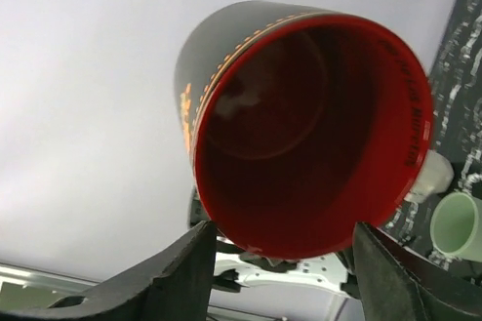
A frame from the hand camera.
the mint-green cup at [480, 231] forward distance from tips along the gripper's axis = 149 millimetres
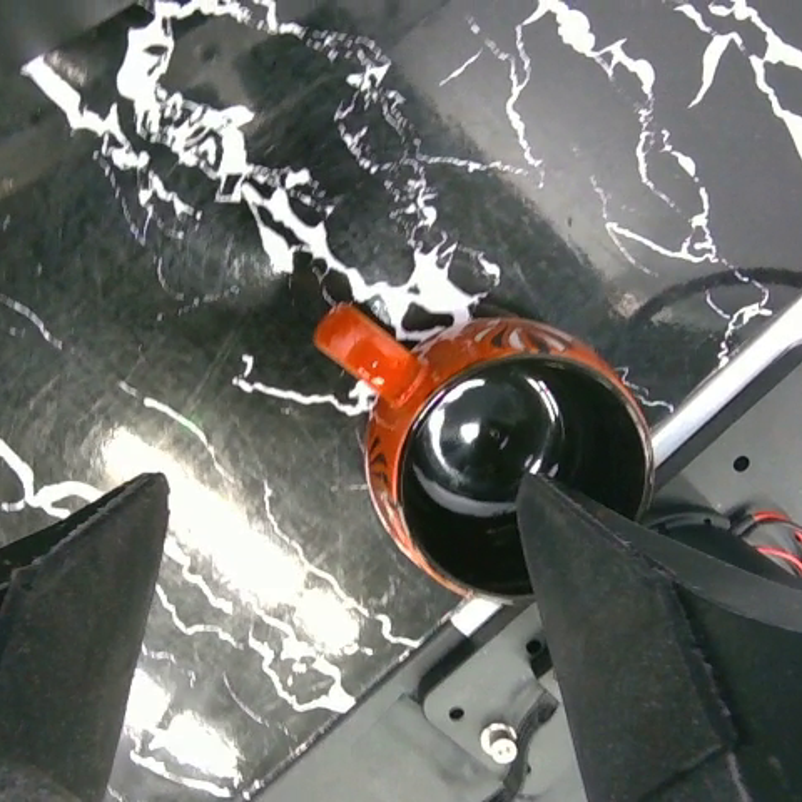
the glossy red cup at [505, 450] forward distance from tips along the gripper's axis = 53 millimetres
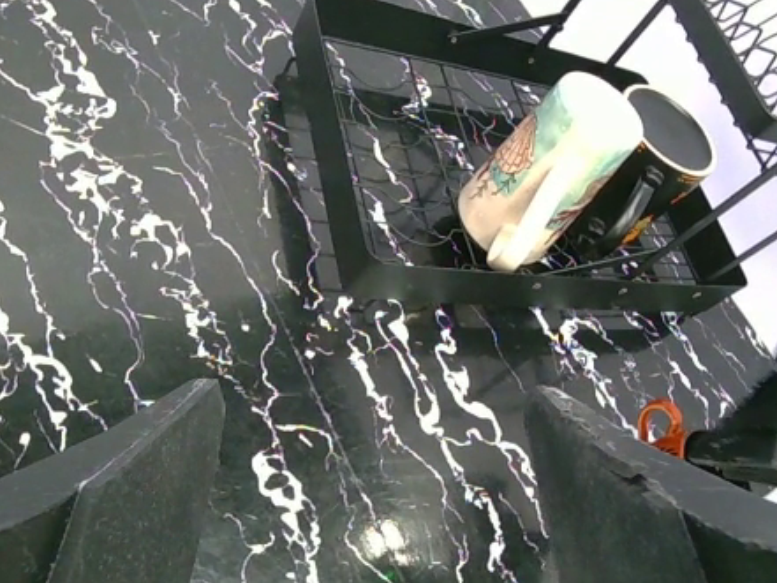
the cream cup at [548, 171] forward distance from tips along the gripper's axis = 333 millimetres
